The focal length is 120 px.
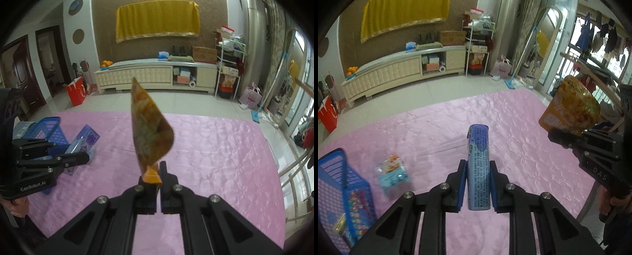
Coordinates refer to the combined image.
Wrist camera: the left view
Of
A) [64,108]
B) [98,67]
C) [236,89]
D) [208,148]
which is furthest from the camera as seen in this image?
[98,67]

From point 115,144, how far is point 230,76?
5.066 ft

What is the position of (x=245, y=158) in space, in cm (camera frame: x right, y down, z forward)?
(28.0, 8.1, 30.4)

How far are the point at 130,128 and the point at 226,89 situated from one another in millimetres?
1457

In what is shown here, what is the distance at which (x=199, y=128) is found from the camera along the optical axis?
0.41m

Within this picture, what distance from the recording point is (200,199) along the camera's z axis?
0.07m

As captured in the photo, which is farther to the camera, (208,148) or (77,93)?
(77,93)

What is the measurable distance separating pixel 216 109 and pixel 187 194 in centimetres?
138.9

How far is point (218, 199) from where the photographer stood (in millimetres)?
63

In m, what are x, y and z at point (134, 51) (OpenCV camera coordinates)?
(-0.357, -1.250, 1.504)

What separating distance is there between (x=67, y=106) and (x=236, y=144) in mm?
2201

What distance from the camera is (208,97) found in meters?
1.44

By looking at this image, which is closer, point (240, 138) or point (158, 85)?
point (240, 138)

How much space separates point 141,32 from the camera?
1215 mm

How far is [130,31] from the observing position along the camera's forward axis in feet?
3.97

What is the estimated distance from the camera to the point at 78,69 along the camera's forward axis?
159.7cm

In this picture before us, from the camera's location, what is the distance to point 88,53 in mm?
1483
